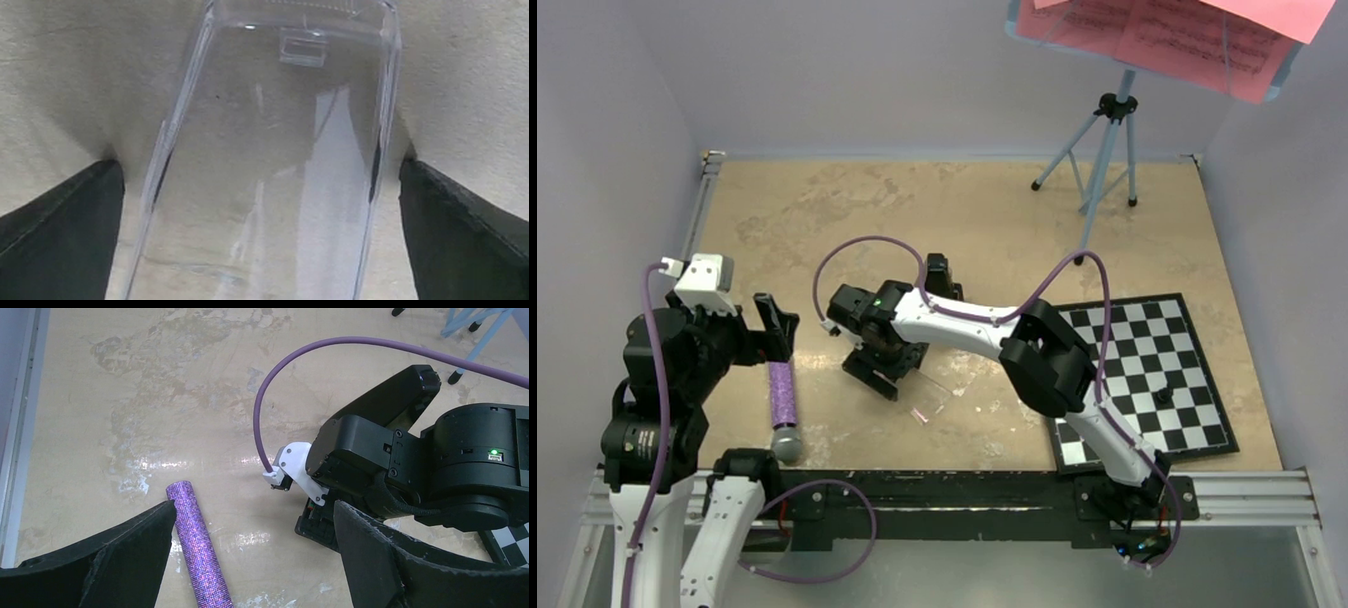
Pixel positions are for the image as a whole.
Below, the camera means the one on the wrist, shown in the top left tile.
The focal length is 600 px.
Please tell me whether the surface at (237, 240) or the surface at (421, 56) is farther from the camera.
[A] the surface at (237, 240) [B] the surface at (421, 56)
[A] the surface at (237, 240)
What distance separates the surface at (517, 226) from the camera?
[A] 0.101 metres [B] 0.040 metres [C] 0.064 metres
[A] 0.101 metres
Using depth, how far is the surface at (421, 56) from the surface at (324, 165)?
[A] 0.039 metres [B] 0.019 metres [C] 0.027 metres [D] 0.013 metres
[A] 0.039 metres
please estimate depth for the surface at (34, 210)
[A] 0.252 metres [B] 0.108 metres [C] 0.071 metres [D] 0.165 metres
[B] 0.108 metres
